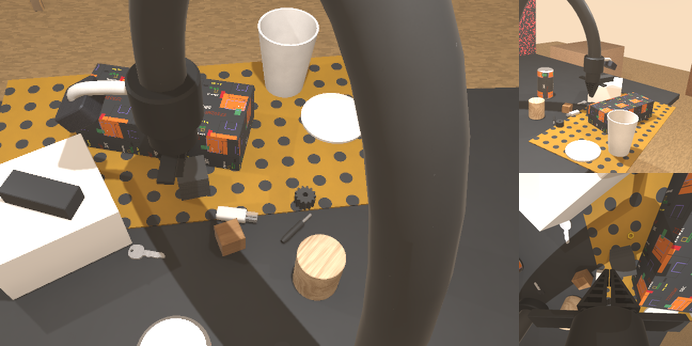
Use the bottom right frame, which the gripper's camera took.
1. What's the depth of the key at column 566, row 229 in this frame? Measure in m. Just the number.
0.164
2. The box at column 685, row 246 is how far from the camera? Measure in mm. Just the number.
96
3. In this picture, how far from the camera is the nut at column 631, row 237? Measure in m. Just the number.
0.160
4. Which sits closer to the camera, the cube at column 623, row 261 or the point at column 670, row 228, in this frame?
point at column 670, row 228
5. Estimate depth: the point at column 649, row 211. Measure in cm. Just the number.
14.1
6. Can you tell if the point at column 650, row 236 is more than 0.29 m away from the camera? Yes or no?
no
